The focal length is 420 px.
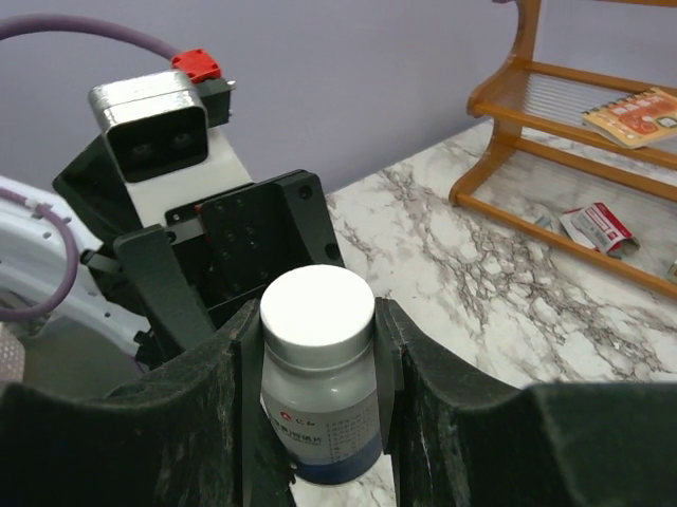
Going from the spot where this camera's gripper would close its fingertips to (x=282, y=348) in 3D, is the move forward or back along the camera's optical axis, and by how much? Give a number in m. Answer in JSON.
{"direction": "back", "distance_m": 0.019}

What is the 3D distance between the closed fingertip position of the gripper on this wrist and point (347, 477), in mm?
77

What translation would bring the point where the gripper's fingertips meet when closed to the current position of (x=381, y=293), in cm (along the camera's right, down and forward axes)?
(6.4, 3.5, 43.8)

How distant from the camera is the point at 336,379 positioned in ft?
0.45

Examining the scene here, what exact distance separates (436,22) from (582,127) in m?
0.32

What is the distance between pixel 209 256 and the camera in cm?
21.3

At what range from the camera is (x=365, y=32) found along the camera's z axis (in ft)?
2.08

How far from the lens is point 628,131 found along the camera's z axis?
17.83 inches

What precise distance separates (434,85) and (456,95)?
6.3 cm

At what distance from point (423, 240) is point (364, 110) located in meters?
0.26

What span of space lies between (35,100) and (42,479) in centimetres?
61.7

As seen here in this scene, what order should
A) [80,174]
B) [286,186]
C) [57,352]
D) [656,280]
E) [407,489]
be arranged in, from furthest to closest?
[57,352], [656,280], [80,174], [286,186], [407,489]

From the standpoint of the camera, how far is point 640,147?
446 mm

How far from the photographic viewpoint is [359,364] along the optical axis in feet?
0.45

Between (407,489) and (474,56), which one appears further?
(474,56)

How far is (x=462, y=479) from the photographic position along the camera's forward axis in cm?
6.3

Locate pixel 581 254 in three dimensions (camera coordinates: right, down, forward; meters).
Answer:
(0.310, -0.002, 0.532)

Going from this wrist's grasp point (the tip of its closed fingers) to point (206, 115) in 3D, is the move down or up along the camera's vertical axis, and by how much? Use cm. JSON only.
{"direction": "up", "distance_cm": 8.0}

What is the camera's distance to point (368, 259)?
632 millimetres

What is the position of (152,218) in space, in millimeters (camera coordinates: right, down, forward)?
(-91, -18, 201)

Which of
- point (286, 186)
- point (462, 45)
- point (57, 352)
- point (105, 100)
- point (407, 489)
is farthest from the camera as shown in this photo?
point (462, 45)

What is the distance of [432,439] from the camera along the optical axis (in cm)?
7.4

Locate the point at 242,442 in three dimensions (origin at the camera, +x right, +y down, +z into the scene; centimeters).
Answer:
(-2.6, 5.1, 11.2)

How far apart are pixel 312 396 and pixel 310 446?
0.03 meters

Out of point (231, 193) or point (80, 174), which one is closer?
point (231, 193)

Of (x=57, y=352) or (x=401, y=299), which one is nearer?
(x=401, y=299)

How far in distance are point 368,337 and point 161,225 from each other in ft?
0.36
